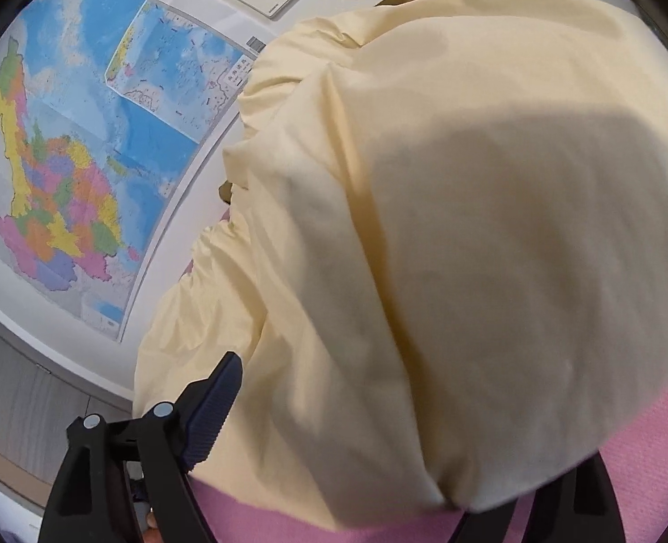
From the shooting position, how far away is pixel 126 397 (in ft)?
3.53

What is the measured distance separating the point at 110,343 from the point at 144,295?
0.44 metres

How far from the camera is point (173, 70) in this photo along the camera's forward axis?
0.703ft

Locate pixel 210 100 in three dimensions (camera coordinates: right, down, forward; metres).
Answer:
(-0.144, -0.203, 0.253)

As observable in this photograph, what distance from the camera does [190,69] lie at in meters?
0.22

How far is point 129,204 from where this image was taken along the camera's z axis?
1.124 ft

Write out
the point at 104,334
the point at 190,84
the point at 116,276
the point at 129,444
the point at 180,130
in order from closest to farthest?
the point at 129,444, the point at 190,84, the point at 180,130, the point at 116,276, the point at 104,334

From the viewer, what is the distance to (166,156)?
11.68 inches

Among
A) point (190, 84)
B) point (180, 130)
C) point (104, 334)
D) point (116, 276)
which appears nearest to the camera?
point (190, 84)

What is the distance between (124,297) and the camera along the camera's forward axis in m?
0.52

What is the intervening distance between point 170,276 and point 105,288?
234 mm

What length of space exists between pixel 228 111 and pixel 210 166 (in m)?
0.08

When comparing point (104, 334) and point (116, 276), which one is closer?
point (116, 276)

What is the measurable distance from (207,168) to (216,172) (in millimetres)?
14

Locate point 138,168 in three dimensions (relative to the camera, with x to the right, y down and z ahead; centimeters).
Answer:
(-28.2, -15.2, 30.1)

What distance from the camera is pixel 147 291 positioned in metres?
0.50

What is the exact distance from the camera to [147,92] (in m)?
0.23

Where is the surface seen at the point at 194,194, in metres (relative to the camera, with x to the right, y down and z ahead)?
(-0.200, -0.112, 0.346)

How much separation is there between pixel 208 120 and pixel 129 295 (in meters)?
0.47

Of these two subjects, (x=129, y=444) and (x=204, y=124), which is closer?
(x=129, y=444)

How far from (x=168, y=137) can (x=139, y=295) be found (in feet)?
1.31

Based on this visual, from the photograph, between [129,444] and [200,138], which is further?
[200,138]

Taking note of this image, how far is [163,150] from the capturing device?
0.952ft
